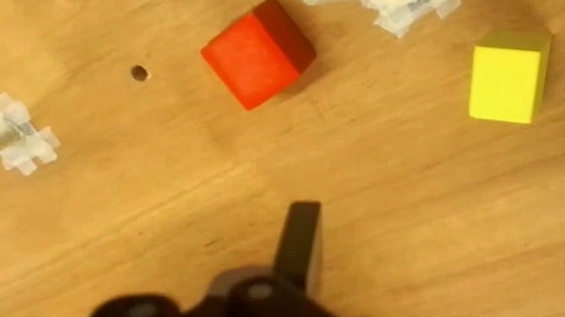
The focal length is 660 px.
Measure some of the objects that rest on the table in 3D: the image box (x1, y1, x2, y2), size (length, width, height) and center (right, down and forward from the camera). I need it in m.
- yellow cube: [469, 32, 551, 124], [0.036, 0.031, 0.032], [0.102, -0.040, 0.290] m

